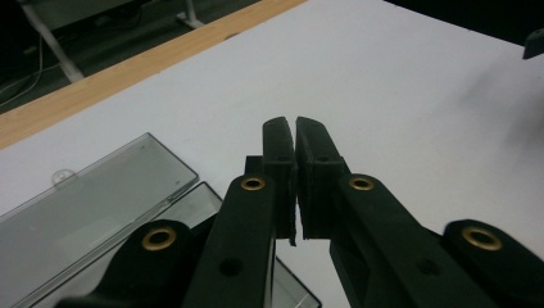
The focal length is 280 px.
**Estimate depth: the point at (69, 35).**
around 1.720 meters

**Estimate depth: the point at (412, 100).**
around 0.341 meters

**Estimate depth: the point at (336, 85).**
around 0.363 meters

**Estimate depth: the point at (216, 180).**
around 0.277 meters

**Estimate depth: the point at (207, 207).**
around 0.242 meters

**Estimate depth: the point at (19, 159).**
around 0.300 meters

